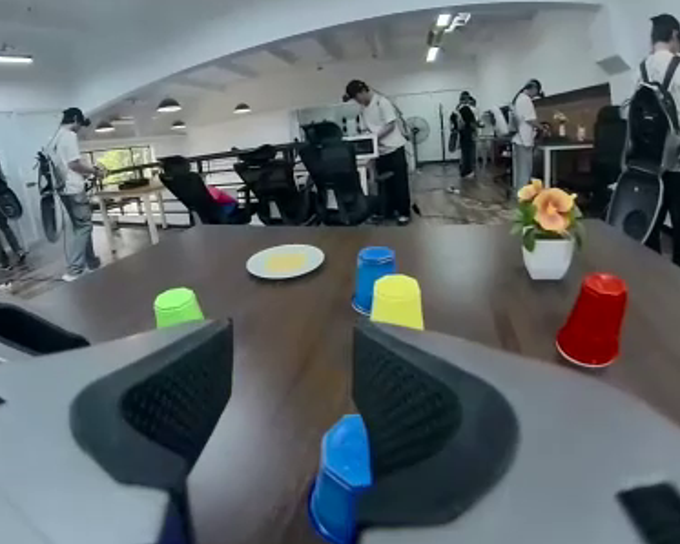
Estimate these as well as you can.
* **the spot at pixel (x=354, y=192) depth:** 1.97 m
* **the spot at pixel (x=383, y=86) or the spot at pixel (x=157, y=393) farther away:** The spot at pixel (x=383, y=86)
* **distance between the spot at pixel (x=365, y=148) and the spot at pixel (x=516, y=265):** 2.41 m
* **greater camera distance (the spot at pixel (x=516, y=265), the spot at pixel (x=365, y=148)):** The spot at pixel (x=365, y=148)
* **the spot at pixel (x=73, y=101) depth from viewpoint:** 2.80 m
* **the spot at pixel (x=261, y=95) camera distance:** 3.91 m
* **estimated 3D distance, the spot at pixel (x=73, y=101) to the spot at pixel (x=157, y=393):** 6.03 m
